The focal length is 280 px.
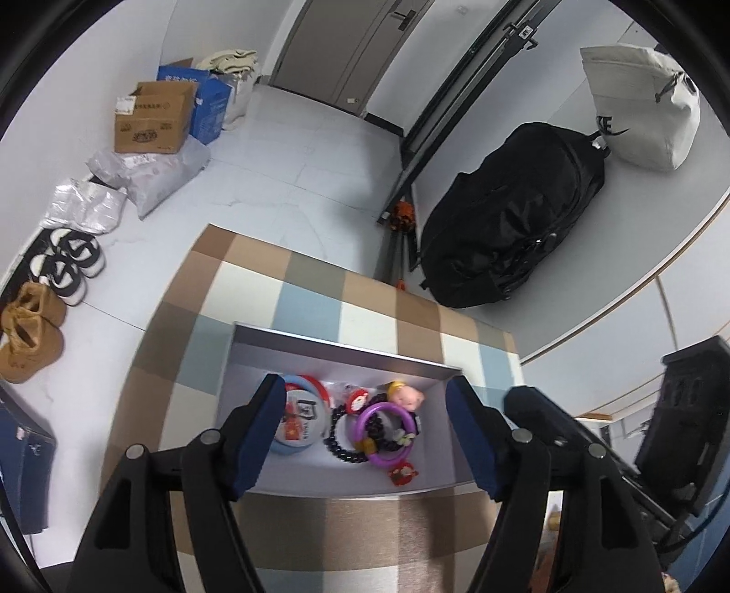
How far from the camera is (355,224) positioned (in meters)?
1.08

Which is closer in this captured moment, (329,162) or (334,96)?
(329,162)

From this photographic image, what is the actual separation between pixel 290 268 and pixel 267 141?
1248 millimetres

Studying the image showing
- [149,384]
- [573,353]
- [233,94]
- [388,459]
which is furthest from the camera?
[233,94]

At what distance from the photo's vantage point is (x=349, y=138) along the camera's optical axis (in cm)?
156.1

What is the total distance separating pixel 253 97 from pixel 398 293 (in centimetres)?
196.5

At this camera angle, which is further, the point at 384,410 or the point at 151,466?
the point at 384,410

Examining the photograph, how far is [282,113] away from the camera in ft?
4.58

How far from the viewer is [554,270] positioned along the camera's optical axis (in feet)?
1.48

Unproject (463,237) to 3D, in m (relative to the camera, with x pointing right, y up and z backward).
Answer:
(0.188, 0.139, -0.500)

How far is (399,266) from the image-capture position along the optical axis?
1.02 m

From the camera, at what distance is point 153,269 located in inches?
23.63

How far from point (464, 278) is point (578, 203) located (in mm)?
268

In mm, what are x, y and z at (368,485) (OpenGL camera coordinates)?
(3, -137, -191)

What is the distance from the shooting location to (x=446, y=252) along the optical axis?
0.54 metres

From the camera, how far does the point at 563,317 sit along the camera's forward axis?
16.14 inches

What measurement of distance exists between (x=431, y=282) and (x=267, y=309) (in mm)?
427

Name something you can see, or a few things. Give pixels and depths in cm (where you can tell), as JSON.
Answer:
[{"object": "black backpack", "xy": [511, 214], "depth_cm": 40.6}, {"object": "white bag", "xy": [638, 105]}, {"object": "dark bead bracelet", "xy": [336, 445]}, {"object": "checkered tablecloth", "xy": [319, 283], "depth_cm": 28.4}, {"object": "purple ring bracelet", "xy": [387, 463]}, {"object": "open grey box", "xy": [345, 351], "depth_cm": 18.8}]
